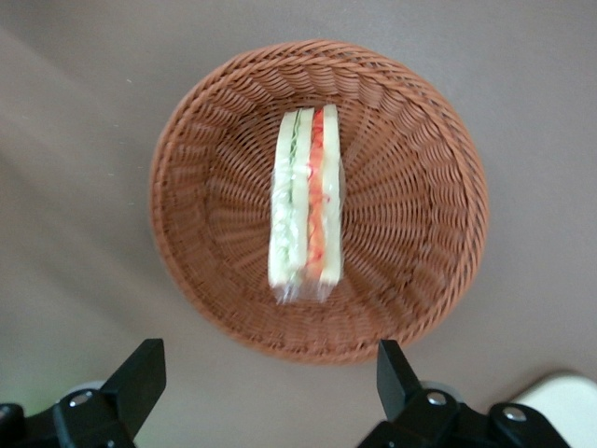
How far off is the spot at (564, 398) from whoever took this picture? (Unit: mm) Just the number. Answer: 395
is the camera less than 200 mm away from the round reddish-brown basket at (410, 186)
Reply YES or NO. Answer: NO
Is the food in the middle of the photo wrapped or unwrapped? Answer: Wrapped in clear plastic
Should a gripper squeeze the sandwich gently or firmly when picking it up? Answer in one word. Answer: Gently
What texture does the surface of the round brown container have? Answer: Woven, like wicker
